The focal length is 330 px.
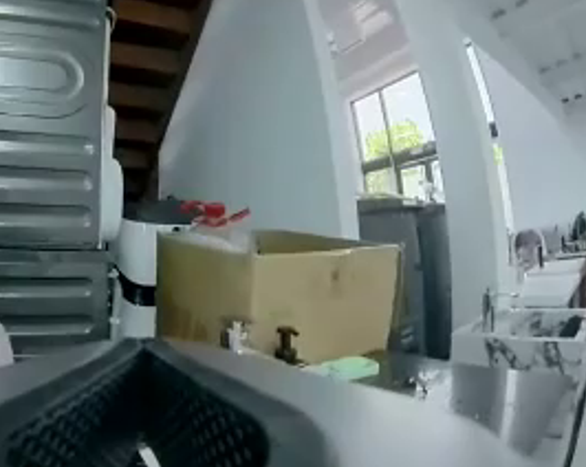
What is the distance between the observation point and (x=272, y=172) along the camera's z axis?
1.48 meters

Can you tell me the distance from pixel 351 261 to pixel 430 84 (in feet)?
4.57

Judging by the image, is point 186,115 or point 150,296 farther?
point 186,115

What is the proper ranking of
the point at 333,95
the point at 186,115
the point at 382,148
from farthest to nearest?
the point at 382,148 → the point at 186,115 → the point at 333,95

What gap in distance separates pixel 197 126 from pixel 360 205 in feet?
3.62

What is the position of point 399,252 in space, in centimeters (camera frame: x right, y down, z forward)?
(30.9, 5.6, 104.1)

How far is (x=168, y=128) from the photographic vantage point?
212.4 centimetres

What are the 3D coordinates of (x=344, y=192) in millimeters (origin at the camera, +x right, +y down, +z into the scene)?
(188, -143, 1269)

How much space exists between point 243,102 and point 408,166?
12.169 feet

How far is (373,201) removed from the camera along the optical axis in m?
1.52

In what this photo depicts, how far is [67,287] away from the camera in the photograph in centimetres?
67.3

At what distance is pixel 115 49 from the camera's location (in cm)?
148.0

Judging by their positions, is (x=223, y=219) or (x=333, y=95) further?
(x=333, y=95)

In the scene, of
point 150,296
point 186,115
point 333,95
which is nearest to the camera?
point 333,95

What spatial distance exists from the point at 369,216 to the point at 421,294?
1.948 feet

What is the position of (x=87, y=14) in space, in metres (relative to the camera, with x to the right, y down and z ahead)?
(-0.536, -0.629, 0.684)

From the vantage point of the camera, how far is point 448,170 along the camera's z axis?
1.80 metres

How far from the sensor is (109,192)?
764mm

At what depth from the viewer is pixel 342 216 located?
1252 millimetres

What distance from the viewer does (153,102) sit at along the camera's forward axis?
188.1 centimetres

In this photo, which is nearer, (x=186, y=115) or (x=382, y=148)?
(x=186, y=115)

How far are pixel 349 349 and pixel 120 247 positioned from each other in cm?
107.6

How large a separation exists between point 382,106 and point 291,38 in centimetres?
375.1
